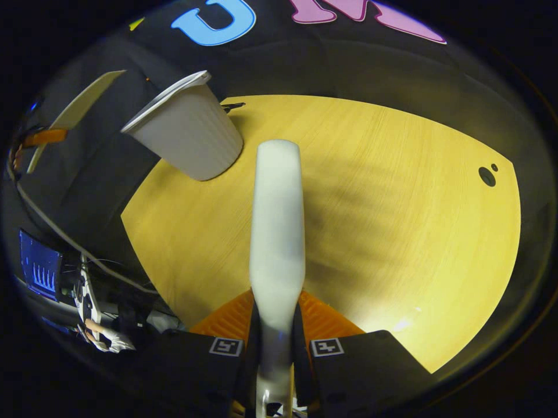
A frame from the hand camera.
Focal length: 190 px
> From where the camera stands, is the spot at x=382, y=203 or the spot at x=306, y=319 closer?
spot at x=306, y=319
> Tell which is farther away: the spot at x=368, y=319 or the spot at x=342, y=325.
spot at x=368, y=319
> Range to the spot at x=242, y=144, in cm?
34
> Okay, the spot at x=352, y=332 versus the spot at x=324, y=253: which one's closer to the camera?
spot at x=352, y=332
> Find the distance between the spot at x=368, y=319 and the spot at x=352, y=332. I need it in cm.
13
